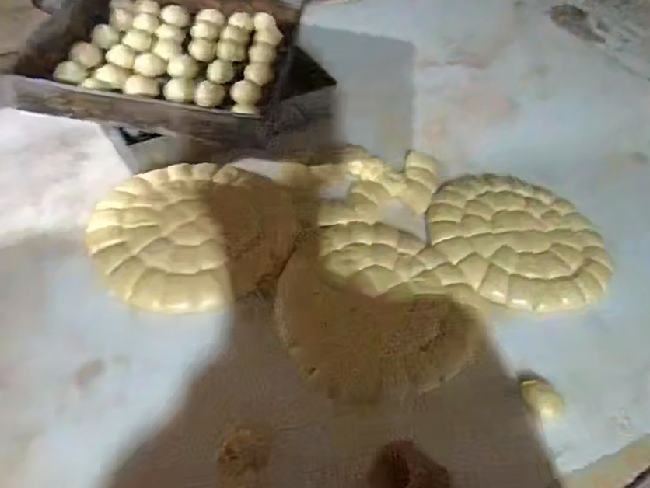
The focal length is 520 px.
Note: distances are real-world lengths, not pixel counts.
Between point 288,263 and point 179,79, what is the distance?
0.41 metres

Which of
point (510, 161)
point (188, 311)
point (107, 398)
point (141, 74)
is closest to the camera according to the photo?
point (107, 398)

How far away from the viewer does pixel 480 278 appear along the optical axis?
2.601ft

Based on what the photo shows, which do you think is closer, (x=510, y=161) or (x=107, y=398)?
(x=107, y=398)

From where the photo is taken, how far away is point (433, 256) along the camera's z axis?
79.8 cm

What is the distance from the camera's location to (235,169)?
0.88 metres

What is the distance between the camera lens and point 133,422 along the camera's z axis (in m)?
0.61

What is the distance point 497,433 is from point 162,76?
78.2 centimetres

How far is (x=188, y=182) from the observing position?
33.20 inches

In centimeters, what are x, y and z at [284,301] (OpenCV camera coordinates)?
(-5.6, 7.9, 71.6)

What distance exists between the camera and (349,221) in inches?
32.26

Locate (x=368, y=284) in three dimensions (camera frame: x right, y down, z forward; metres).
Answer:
(0.062, 0.058, 0.737)

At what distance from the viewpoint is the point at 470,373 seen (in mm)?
672

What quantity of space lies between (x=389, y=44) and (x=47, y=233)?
860mm

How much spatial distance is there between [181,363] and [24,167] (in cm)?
43.5

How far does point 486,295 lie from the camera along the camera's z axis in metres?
0.76

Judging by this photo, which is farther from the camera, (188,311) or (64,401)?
(188,311)

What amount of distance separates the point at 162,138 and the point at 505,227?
0.57 metres

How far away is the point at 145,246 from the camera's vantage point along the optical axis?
2.456ft

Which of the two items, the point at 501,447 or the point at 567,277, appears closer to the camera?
the point at 501,447

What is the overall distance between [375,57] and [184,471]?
3.373 ft

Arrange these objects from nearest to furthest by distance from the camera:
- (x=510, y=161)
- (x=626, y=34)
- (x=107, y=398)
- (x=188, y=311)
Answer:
(x=107, y=398) → (x=188, y=311) → (x=510, y=161) → (x=626, y=34)

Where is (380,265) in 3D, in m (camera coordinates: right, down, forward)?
(0.081, 0.031, 0.760)
